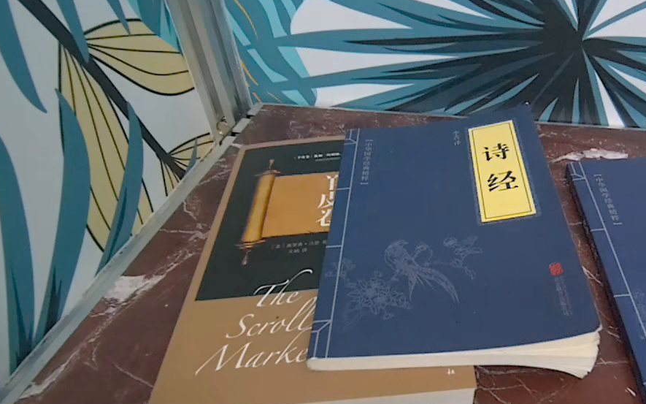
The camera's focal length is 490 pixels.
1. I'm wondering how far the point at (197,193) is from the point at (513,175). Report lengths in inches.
8.7in
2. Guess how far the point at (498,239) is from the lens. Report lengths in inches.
9.6in
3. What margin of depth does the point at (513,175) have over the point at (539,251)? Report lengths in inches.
1.9in
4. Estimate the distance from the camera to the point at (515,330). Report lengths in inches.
8.0in
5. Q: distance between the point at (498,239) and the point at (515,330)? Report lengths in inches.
2.2in
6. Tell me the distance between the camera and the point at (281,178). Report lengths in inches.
13.6in
